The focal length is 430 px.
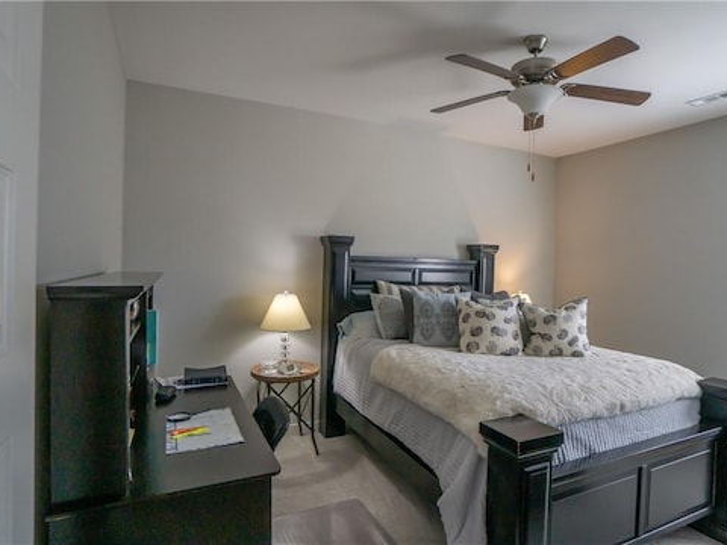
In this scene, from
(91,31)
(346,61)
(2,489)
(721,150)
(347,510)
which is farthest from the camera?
(721,150)

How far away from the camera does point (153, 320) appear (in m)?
2.11

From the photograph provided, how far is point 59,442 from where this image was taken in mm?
1143

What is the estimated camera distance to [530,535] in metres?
1.60

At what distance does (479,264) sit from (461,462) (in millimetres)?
2611

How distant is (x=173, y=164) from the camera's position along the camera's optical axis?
3263 millimetres

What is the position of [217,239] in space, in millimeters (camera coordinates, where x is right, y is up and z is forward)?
(-1101, 248, 3384)

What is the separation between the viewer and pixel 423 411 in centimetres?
224

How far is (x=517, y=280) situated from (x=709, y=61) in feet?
8.54

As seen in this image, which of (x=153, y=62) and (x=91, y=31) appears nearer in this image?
(x=91, y=31)

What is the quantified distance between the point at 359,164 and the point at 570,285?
2695 mm

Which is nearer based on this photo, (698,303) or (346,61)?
(346,61)

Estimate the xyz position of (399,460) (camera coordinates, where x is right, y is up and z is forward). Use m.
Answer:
(0.21, -1.05, 2.40)

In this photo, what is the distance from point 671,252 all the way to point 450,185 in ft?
6.76

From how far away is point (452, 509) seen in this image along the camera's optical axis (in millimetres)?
1837

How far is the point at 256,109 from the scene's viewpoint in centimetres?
348

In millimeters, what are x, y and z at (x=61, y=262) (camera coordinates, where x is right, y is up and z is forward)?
(-898, 29, 1363)

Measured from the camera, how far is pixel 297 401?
3.50 m

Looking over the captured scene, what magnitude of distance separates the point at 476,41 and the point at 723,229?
2560 millimetres

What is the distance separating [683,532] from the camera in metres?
2.19

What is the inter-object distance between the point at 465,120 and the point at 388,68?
1181 millimetres

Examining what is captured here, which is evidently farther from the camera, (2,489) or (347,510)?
(347,510)

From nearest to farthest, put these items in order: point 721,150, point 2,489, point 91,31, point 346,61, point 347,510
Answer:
1. point 2,489
2. point 91,31
3. point 347,510
4. point 346,61
5. point 721,150
